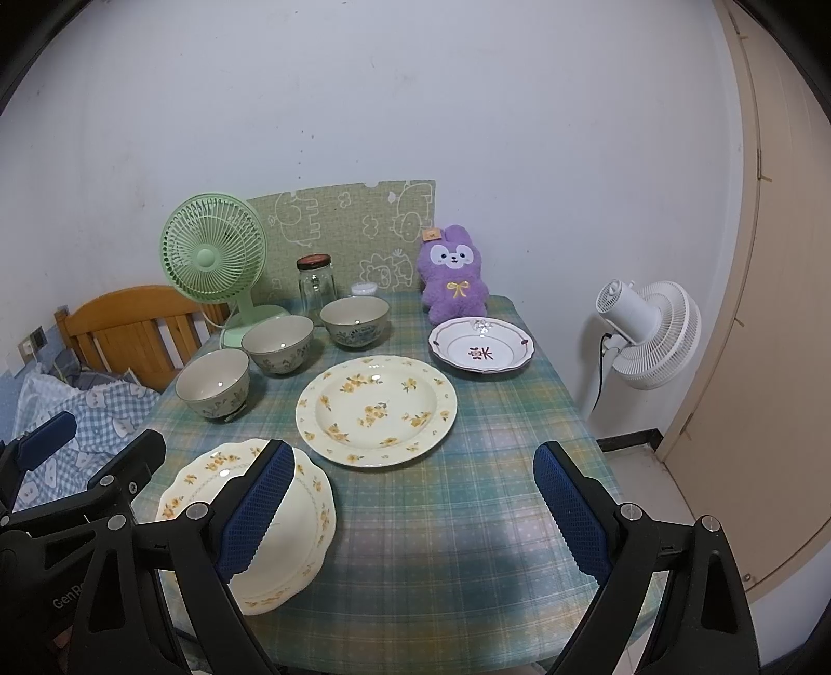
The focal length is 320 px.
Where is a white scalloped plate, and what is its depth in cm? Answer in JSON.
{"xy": [468, 343], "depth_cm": 55.9}
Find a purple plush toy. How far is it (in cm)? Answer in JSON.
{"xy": [448, 263], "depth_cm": 61.7}
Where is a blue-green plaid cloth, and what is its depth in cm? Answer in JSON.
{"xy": [448, 570], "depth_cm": 24.2}
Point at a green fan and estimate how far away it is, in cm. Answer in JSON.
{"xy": [212, 247], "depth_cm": 44.3}
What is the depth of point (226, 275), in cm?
48.3
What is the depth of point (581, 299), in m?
0.78
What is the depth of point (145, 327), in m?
0.74
